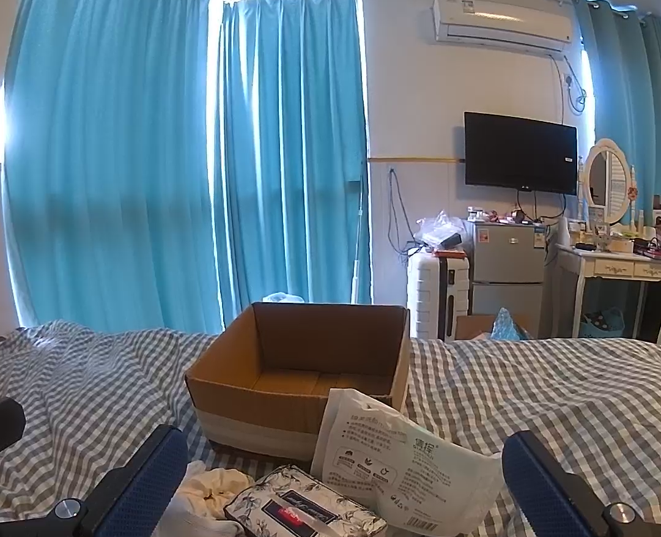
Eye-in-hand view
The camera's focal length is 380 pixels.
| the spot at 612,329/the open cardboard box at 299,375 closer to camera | The open cardboard box at 299,375 |
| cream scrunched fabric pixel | 216,485 |
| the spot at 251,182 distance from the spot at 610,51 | 2.5m |
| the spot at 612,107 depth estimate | 1.7m |
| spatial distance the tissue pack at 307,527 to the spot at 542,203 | 2.2m |
